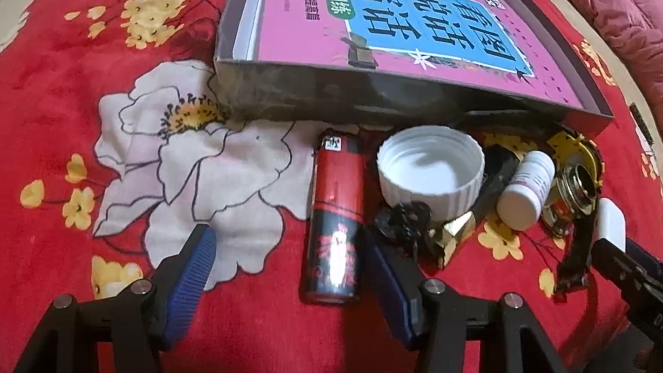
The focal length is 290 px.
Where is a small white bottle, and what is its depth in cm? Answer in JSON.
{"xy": [525, 191], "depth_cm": 10.8}
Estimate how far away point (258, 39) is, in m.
0.164
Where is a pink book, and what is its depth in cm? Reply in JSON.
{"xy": [387, 15], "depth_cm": 18.8}
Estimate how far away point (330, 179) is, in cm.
12.5
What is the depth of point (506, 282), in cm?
10.2
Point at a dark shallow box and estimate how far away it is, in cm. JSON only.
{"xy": [340, 99], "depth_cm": 13.0}
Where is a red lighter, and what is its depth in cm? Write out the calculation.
Location: (333, 226)
Opposite edges: (309, 216), (363, 220)
Span in pixels = √((363 - 309)² + (220 - 216)²) = 54 px
Real span ≈ 2.3 cm
Distance from the camera = focal length × real span / span in pixels = 290 × 2.3 / 54 = 12.4 cm
